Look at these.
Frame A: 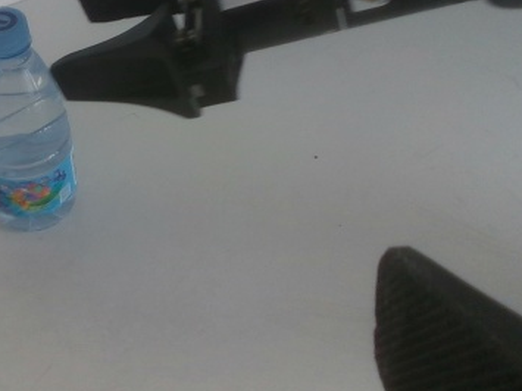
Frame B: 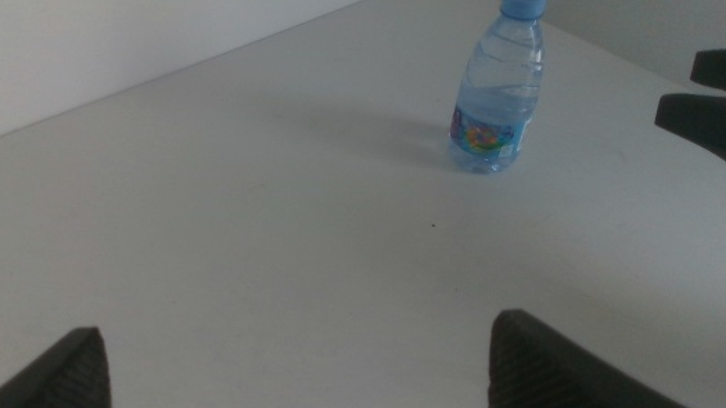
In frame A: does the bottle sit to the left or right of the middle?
left
